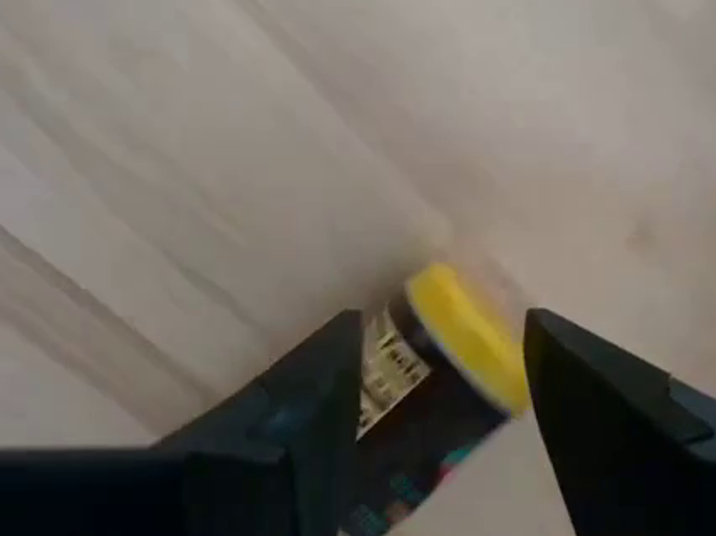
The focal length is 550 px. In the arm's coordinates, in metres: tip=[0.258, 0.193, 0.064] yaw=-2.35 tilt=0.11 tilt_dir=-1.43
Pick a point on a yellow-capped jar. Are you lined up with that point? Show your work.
Yellow-capped jar: at (437, 358)
Where the gripper would land: (431, 270)
Offset right in the picture ≈ 0.000 m
Offset up in the picture ≈ -0.018 m
Picture right, in the arm's axes = (cos(yaw), sin(yaw)) = (cos(-2.35), sin(-2.35)) = (-0.703, -0.711)
Picture up, in the arm's axes = (-sin(yaw), cos(yaw)) = (0.711, -0.703)
Move = offset right × picture right + offset up × picture up = 0.000 × (-0.703, -0.711) + (-0.018) × (0.711, -0.703) = (-0.013, 0.013) m
New position = tip + move = (0.258, 0.193) + (-0.013, 0.013) = (0.245, 0.206) m
Distance to move = √((-0.013)² + 0.013²) = 0.018 m
Lined up (within 0.02 m)? 0.018 < 0.02, so yes
